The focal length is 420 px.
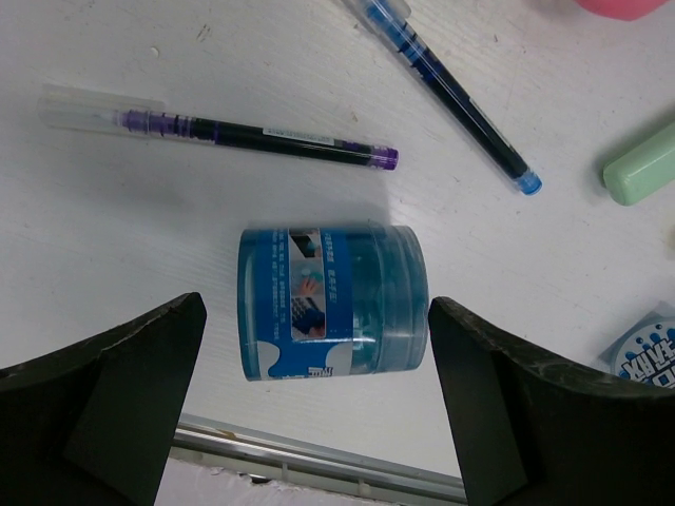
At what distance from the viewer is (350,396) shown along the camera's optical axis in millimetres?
261

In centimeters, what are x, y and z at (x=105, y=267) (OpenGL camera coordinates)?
(-10.8, -0.5, -19.9)

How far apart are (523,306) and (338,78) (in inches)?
6.47

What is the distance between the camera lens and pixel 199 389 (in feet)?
0.805

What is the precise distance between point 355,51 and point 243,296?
0.106 m

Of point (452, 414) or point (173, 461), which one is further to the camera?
point (173, 461)

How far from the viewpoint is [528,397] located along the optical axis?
0.243ft

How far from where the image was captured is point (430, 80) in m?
0.166

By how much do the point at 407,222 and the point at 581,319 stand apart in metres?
0.134

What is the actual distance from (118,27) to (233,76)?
4.4 cm

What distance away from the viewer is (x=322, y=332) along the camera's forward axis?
0.498 feet

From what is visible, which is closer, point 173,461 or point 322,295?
point 322,295

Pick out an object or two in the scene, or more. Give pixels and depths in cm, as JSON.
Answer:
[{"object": "blue jar", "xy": [332, 300], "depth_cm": 15.2}]

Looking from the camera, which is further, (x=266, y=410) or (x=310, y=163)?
(x=266, y=410)

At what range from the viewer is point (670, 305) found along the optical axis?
250mm

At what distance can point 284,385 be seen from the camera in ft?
0.823

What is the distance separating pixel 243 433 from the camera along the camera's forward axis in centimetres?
27.3

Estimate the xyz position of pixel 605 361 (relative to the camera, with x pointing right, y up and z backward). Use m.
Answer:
(0.182, -0.069, -0.270)
